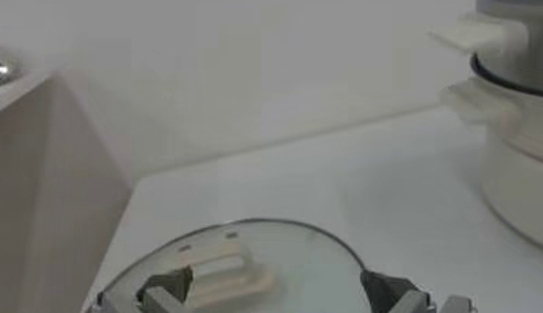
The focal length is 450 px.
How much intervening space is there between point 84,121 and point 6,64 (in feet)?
0.443

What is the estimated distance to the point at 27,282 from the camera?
2.653ft

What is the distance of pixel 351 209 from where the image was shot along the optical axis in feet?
1.674

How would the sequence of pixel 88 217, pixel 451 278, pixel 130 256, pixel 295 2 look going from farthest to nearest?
1. pixel 88 217
2. pixel 295 2
3. pixel 130 256
4. pixel 451 278

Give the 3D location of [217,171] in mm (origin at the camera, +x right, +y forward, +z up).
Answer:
(-83, 678, -23)

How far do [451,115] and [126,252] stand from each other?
0.491 m

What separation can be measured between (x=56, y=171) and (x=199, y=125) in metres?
0.252

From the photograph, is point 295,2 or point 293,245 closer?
point 293,245

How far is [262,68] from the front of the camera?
67.7 cm

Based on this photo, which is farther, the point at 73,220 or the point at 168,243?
the point at 73,220

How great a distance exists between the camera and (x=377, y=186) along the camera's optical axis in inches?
21.31

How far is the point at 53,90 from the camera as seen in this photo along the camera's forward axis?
67.2cm

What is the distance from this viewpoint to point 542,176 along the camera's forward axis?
0.357 meters

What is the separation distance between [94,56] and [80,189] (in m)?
0.228

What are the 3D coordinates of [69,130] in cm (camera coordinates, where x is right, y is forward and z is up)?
(-32.0, 70.0, 4.1)

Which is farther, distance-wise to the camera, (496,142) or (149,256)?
(149,256)

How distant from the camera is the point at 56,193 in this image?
2.429 ft

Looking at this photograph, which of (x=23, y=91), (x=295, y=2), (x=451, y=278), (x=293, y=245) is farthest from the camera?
(x=295, y=2)

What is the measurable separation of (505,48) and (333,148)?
0.346m

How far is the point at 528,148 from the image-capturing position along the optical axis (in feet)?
1.175

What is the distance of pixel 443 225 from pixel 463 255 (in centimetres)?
4.8

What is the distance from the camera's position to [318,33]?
2.164ft

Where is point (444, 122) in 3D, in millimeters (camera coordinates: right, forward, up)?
(251, 649, 49)
